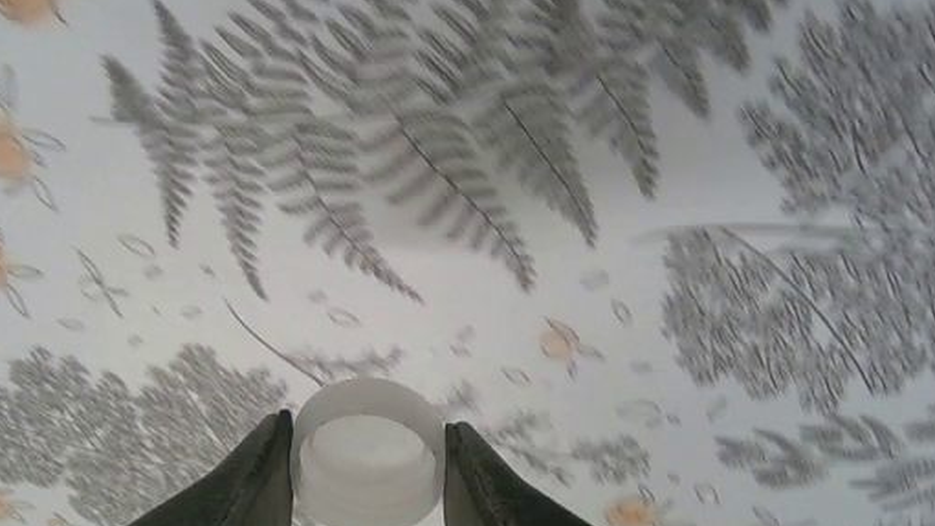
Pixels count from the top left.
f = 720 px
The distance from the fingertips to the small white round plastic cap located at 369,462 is 0.3 inches.
